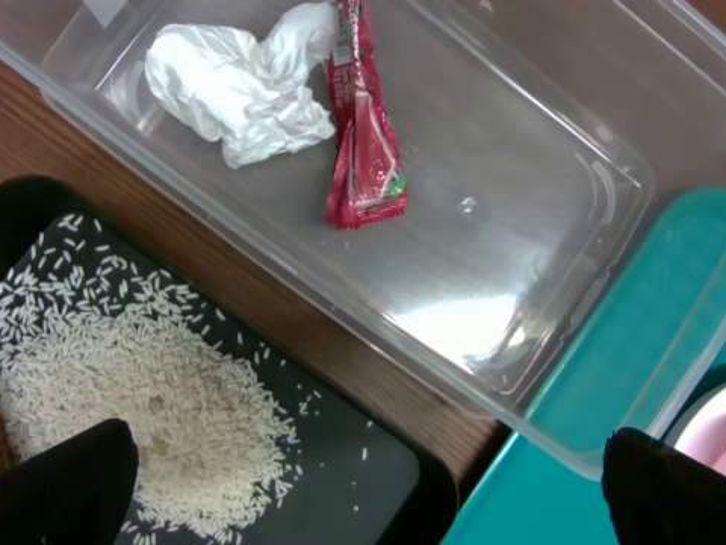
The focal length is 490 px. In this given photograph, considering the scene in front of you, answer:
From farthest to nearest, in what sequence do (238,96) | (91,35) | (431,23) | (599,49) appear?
1. (431,23)
2. (91,35)
3. (599,49)
4. (238,96)

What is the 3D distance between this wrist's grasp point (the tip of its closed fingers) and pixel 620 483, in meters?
0.047

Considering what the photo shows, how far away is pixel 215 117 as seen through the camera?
222mm

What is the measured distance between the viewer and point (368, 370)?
0.921ft

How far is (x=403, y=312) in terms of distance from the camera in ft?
0.929

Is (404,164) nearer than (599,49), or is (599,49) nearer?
(599,49)

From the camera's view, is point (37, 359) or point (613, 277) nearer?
point (37, 359)

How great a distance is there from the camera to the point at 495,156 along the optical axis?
0.295 m

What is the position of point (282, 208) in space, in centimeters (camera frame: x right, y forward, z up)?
(-4.5, 27.8, 3.6)

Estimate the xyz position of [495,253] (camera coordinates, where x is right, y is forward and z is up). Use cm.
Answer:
(7.9, 29.1, 1.1)

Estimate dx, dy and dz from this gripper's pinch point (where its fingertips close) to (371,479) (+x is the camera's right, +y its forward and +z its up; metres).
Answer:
(0.004, 0.181, -0.082)

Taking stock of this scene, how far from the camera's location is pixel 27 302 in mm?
259

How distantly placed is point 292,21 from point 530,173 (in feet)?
0.525

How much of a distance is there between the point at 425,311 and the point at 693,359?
0.134 m

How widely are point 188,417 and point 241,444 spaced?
1.25 inches

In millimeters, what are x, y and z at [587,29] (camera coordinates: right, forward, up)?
(110, 236, 119)

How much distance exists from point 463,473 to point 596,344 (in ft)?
0.366

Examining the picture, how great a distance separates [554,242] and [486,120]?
8.5 cm

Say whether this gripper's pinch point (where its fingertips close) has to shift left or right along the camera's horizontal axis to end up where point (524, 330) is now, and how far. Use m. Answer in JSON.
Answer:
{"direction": "right", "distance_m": 0.095}

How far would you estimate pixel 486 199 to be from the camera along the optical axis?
0.293 metres

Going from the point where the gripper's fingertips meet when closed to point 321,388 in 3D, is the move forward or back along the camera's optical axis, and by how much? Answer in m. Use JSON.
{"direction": "forward", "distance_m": 0.180}

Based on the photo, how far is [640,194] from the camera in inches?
11.88

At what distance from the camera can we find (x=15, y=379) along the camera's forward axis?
256mm

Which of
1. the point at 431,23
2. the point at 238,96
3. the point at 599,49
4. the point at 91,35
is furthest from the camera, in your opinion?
the point at 431,23

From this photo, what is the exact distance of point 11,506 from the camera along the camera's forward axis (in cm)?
6.4

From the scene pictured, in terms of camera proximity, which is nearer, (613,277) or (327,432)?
(327,432)

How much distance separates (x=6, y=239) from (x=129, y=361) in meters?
0.085
